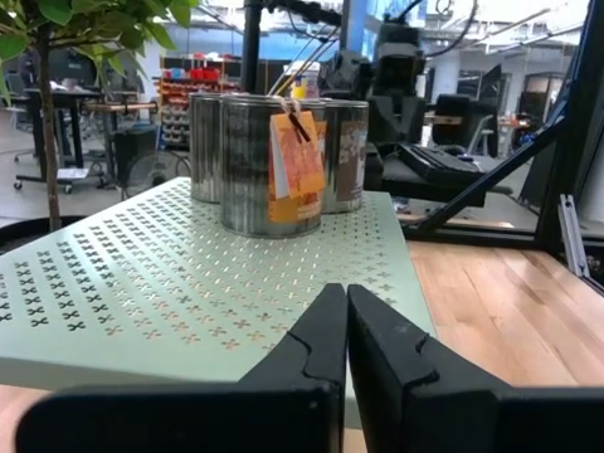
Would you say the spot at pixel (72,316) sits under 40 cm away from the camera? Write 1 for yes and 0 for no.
1
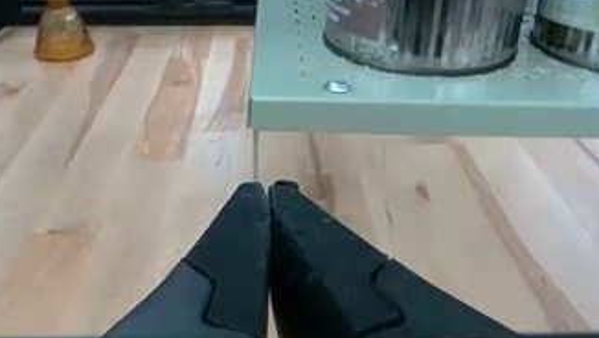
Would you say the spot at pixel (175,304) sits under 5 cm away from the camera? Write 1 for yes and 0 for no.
0
